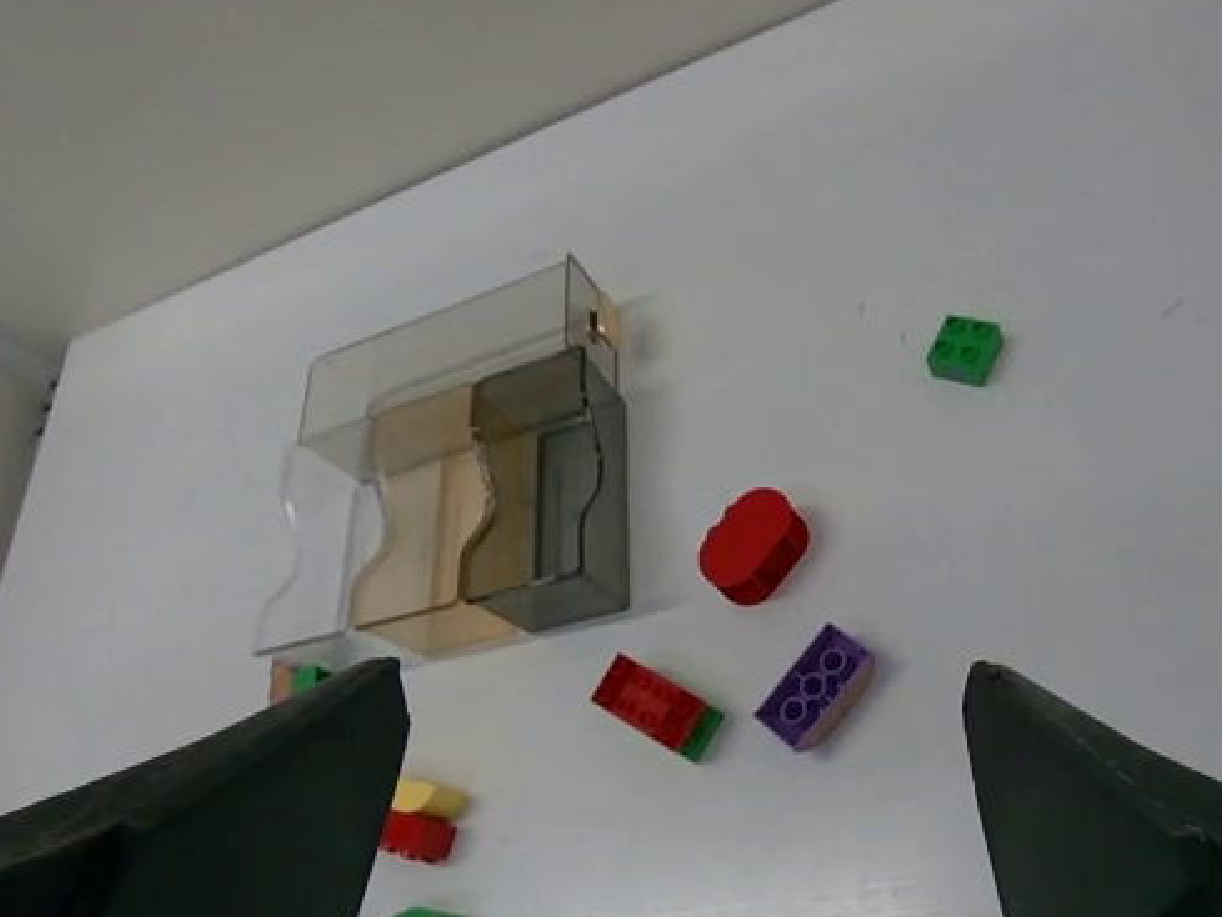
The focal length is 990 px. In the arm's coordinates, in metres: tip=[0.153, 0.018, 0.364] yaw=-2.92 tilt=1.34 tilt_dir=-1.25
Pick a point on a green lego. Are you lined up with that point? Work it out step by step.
Green lego: at (965, 348)
Spot straight below the gripper: (1033, 914)
Error right in the image: about 0.006 m (measured parallel to the ground, though from here the point appears left of the landing spot)
Error up in the image: about 0.295 m
Image right, in the arm's axes = (cos(yaw), sin(yaw)) = (cos(-2.92), sin(-2.92)) = (-0.976, -0.220)
Image up, in the arm's axes = (-sin(yaw), cos(yaw)) = (0.220, -0.976)
Move = error right * image right + error up * image up = 0.006 * (-0.976, -0.220) + 0.295 * (0.220, -0.976) = (0.059, -0.289) m
New position = tip + move = (0.153, 0.018) + (0.059, -0.289) = (0.212, -0.271) m
Distance to move = sqrt(0.059^2 + (-0.289)^2) = 0.295 m
Lined up (within 0.02 m)? 0.295 >= 0.02, so no
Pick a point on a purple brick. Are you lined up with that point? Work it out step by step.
Purple brick: at (805, 705)
Spot straight below the gripper: (1033, 914)
Error right in the image: about -0.096 m
Error up in the image: about 0.103 m
Image right, in the arm's axes = (cos(yaw), sin(yaw)) = (cos(-2.92), sin(-2.92)) = (-0.976, -0.220)
Image up, in the arm's axes = (-sin(yaw), cos(yaw)) = (0.220, -0.976)
Move = error right * image right + error up * image up = -0.096 * (-0.976, -0.220) + 0.103 * (0.220, -0.976) = (0.116, -0.079) m
New position = tip + move = (0.153, 0.018) + (0.116, -0.079) = (0.269, -0.061) m
Distance to move = sqrt(0.116^2 + (-0.079)^2) = 0.140 m
Lined up (within 0.02 m)? 0.140 >= 0.02, so no
